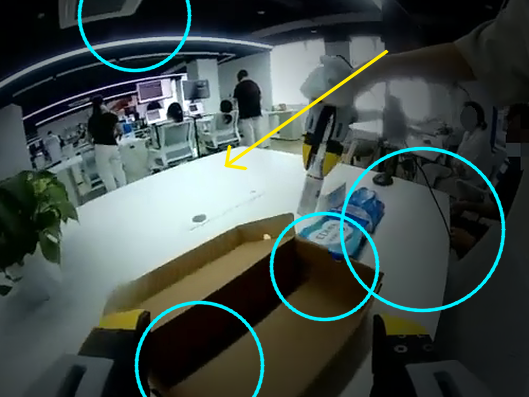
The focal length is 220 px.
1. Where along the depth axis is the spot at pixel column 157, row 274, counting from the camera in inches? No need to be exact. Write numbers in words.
Thirteen inches
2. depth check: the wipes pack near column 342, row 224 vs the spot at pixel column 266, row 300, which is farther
The wipes pack near column 342, row 224
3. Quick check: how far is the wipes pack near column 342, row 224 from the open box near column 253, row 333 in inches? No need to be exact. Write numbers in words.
Twelve inches
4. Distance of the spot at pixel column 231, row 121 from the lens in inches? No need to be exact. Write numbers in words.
One hundred twenty-one inches
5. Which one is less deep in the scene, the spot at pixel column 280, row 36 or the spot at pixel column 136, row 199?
The spot at pixel column 136, row 199
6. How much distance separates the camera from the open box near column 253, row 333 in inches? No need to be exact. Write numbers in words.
Eleven inches
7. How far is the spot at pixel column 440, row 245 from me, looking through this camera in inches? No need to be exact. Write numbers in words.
Sixteen inches
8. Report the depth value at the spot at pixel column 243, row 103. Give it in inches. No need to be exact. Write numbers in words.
One hundred twenty-eight inches
